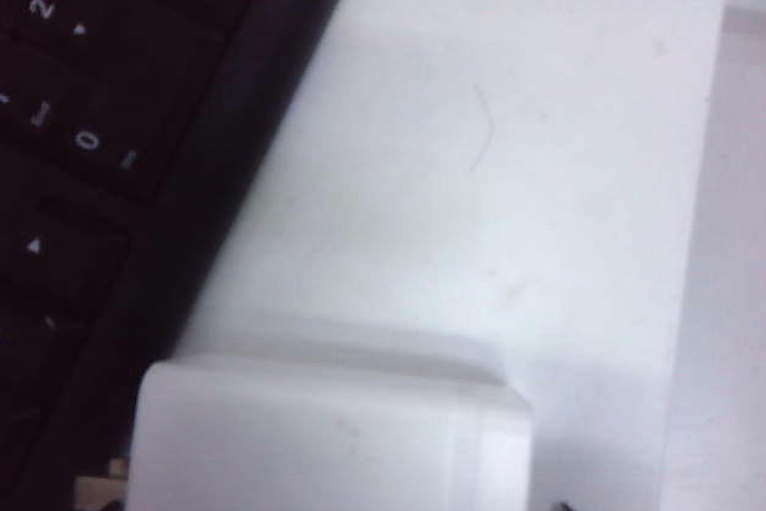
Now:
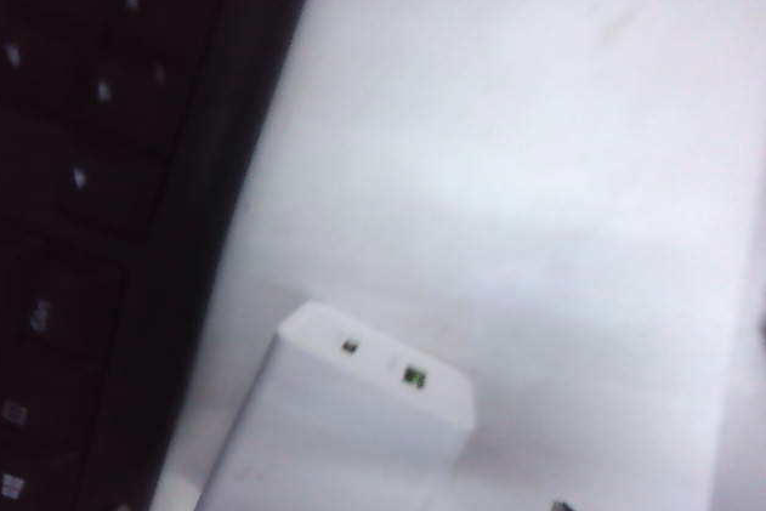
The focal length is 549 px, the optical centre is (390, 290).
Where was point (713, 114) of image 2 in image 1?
[605, 372]
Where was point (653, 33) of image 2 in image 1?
[543, 293]
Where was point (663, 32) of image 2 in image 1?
[552, 292]
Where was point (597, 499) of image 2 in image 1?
out of view
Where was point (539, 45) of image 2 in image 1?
[435, 296]
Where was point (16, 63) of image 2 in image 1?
out of view
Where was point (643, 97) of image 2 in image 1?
[537, 352]
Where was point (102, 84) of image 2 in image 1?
out of view
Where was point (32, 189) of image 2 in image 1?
out of view
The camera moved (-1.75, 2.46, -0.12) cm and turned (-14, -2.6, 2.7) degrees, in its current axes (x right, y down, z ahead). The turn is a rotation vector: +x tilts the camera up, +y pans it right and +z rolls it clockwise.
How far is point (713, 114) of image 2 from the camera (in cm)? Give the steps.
Match in image 1: (605, 372)
Lens distortion: small
Corrected for the turn = (605, 372) rotated by (14, 2.6, -2.7) degrees = (634, 226)
Shift in y = 226 - 114 = 112 px
Pixels from centre = 226 - 290 = -64 px
Depth = (focal length · move down - pixels from centre · move ahead) / shift = (549 · 2.46 - (-64) · (-0.12)) / 112 = (1350.54 - 7.68) / 112 = 1342.86 / 112 = 12.0 cm
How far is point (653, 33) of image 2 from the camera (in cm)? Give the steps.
Match in image 1: (543, 293)
Lens distortion: small
Corrected for the turn = (543, 293) rotated by (14, 2.6, -2.7) degrees = (572, 147)
Shift in y = 147 - 33 = 114 px
Pixels from centre = 147 - 290 = -143 px
Depth = (focal length · move down - pixels from centre · move ahead) / shift = (549 · 2.46 - (-143) · (-0.12)) / 114 = (1350.54 - 17.16) / 114 = 1333.38 / 114 = 11.7 cm
